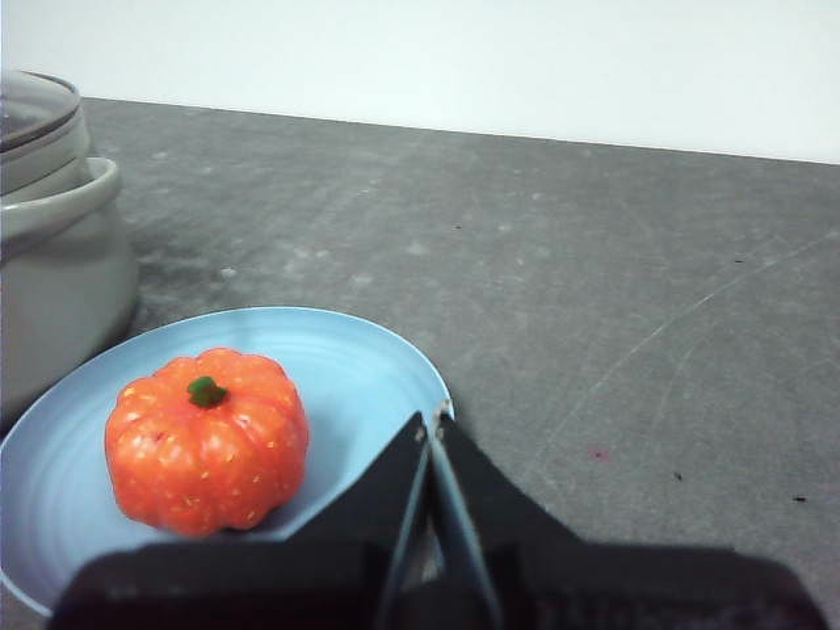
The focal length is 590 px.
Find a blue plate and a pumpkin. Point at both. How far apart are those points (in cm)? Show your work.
Blue plate: pixel (362, 379), depth ~ 33.0 cm
Pumpkin: pixel (208, 433), depth ~ 22.5 cm
Offset across the image ~ 4.7 cm
Depth offset = 33.0 - 22.5 = 10.5 cm
Total distance = sqrt(offset across the image**2 + depth offset**2) = sqrt(4.7**2 + 10.5**2) = 11.5 cm
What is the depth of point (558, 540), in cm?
7.9
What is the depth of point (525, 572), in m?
0.056
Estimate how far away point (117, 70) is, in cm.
85.0
